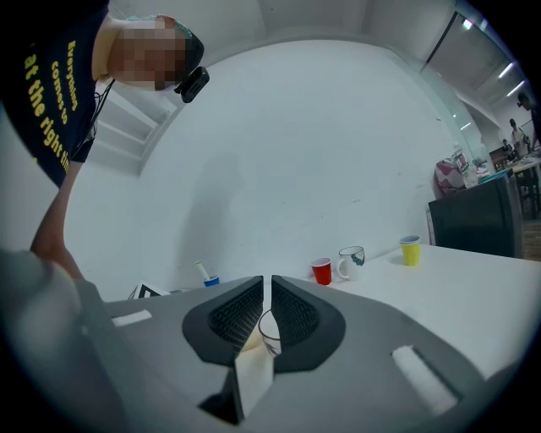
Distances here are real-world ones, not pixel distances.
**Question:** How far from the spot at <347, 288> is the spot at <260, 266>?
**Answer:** approximately 13.0 in

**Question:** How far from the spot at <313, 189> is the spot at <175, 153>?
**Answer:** approximately 32.6 in

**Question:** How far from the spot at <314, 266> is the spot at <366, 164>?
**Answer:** approximately 18.7 in

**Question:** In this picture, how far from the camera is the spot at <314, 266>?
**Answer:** approximately 15.1 in

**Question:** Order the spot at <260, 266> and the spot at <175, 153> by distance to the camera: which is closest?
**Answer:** the spot at <260, 266>

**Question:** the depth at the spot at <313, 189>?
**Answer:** approximately 19.3 in

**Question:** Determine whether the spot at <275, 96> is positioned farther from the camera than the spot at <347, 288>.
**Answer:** yes

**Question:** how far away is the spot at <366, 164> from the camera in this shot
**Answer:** approximately 17.7 in

